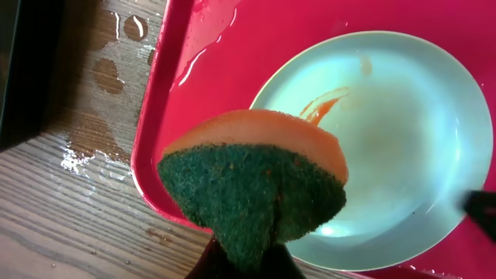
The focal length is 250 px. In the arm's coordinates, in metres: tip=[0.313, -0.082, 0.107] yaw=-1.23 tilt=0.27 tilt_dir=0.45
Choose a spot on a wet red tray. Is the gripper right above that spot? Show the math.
Wet red tray: pixel (242, 36)
Going straight down, the gripper lands at: (246, 229)
Error right in the picture ~ -0.008 m
Error up in the picture ~ 0.093 m
Picture right, in the arm's axes = (cos(yaw), sin(yaw)) = (cos(-1.23), sin(-1.23)) = (0.334, -0.942)
Picture up, in the arm's axes = (-sin(yaw), cos(yaw)) = (0.942, 0.334)
Move = error right * picture right + error up * picture up = -0.008 * (0.334, -0.942) + 0.093 * (0.942, 0.334) = (0.085, 0.039) m
New position = tip + move = (0.313, -0.082) + (0.085, 0.039) = (0.398, -0.043) m
Length of the move = sqrt(0.085**2 + 0.039**2) = 0.094 m
Lined up (within 0.02 m)? 0.094 >= 0.02, so no
